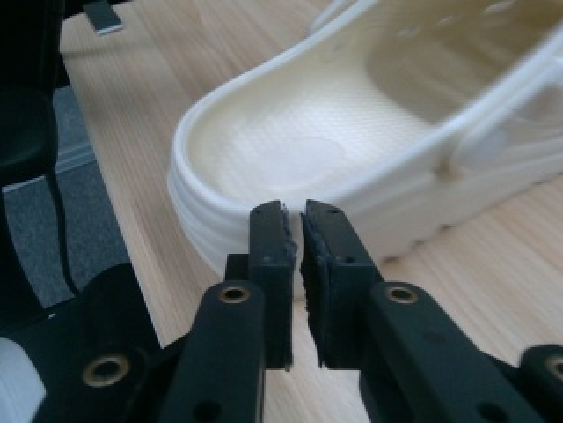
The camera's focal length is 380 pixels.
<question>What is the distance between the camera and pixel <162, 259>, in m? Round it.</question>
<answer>0.16 m</answer>
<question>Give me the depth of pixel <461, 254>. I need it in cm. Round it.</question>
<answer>17 cm</answer>
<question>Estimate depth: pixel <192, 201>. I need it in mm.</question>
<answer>126 mm</answer>
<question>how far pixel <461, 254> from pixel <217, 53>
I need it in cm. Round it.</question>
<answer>20 cm</answer>
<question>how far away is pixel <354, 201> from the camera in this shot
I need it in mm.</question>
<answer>122 mm</answer>
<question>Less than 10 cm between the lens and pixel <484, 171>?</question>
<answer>nope</answer>
